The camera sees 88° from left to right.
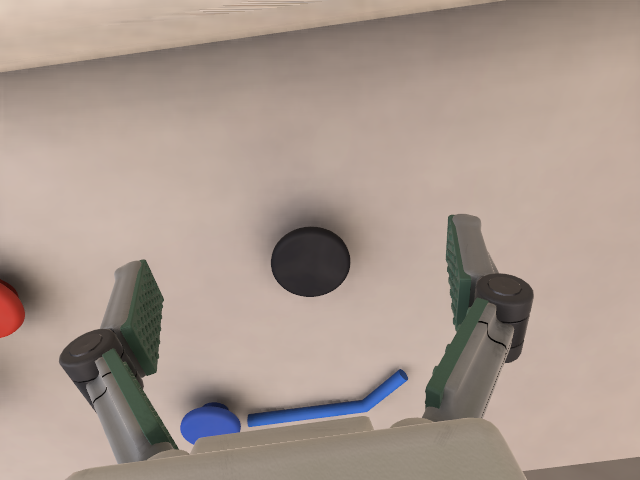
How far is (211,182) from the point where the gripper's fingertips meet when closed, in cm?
10.4

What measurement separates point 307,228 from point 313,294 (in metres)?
0.052

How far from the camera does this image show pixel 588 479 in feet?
5.493

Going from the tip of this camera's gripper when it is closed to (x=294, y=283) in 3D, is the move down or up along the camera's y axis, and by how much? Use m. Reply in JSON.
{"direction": "down", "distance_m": 0.022}

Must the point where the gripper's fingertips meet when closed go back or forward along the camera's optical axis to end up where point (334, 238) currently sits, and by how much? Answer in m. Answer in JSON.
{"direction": "forward", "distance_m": 0.063}

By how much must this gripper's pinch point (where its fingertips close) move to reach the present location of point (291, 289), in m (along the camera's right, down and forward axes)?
(-0.011, 0.027, 0.079)

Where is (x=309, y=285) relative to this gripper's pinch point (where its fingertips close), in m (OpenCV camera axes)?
(0.002, 0.024, 0.078)

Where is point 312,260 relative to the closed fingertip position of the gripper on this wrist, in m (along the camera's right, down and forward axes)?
(0.004, 0.005, 0.069)

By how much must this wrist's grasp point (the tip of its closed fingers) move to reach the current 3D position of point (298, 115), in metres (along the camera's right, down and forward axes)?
(-0.004, -0.087, 0.049)

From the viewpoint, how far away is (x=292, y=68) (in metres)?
0.194

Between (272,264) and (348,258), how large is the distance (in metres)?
0.053

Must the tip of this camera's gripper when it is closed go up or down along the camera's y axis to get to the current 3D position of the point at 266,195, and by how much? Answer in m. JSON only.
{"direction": "up", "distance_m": 0.040}

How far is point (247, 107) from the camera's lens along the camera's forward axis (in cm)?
20.3

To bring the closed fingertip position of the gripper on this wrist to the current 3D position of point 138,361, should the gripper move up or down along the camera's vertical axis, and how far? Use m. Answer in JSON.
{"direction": "down", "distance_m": 0.035}

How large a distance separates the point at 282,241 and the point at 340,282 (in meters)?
0.052

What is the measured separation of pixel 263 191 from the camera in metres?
0.229

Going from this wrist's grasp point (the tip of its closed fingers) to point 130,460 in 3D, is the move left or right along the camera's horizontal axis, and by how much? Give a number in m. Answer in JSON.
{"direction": "left", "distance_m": 0.035}

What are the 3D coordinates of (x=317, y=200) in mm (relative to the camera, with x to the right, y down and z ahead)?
(-2, -28, 234)

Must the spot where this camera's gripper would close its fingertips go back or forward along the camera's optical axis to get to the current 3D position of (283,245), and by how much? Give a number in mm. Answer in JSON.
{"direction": "forward", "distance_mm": 62}

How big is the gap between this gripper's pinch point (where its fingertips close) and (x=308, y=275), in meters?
0.076
